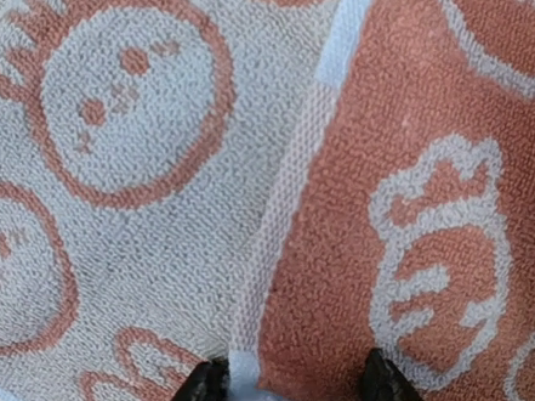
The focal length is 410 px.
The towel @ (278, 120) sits 6 centimeters from the gripper's fingertips.
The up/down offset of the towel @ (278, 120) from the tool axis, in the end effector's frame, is 6 centimeters up.
